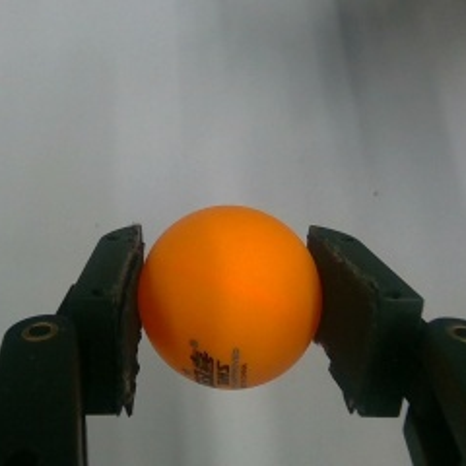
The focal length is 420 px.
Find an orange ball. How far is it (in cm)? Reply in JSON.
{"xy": [230, 296], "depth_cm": 7.1}
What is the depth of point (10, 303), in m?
0.211
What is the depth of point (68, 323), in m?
0.069
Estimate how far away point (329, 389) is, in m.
0.180
